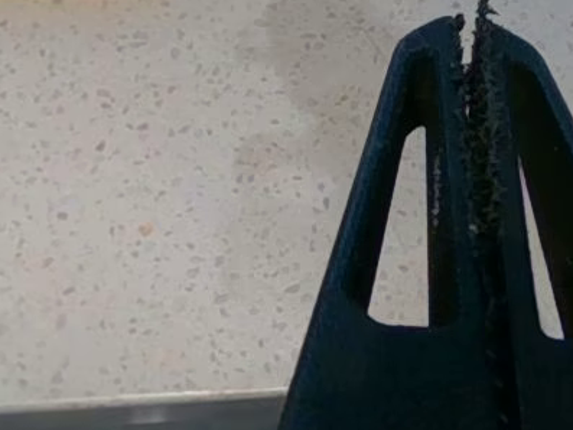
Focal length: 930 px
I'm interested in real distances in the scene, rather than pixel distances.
- the spot at pixel (x=6, y=145) to the spot at pixel (x=292, y=202) dist: 11 centimetres
- depth reading for the spot at pixel (x=97, y=387): 34 centimetres
- line length the spot at pixel (x=165, y=263) to the spot at pixel (x=166, y=127): 6 centimetres
- 3D distance between the spot at pixel (x=5, y=120) and the spot at pixel (x=45, y=185): 3 centimetres
- depth reading for the spot at pixel (x=6, y=145): 37 centimetres
- camera-to-spot at pixel (x=45, y=185) distance: 37 centimetres
- the spot at pixel (x=292, y=202) distance from viewpoint: 36 centimetres
